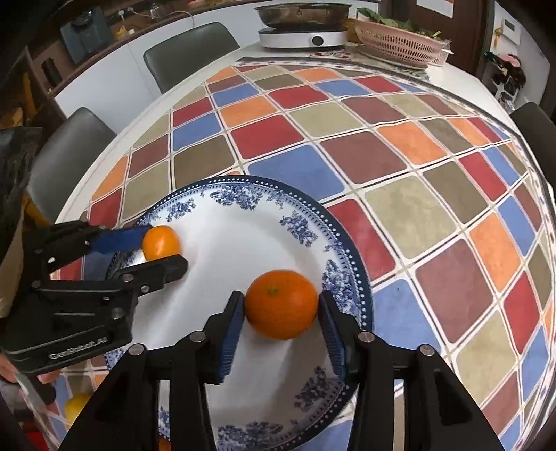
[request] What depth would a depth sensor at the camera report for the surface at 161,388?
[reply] 4.4 inches
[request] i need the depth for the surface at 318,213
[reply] 5.8 inches
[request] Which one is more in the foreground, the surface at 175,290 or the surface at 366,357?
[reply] The surface at 366,357
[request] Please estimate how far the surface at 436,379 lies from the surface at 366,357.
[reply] 1.2 inches
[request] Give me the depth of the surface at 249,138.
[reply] 8.6 inches
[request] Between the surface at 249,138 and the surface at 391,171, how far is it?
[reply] 6.0 inches
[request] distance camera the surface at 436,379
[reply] 1.9 inches
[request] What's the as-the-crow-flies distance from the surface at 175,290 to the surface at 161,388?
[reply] 3.1 inches
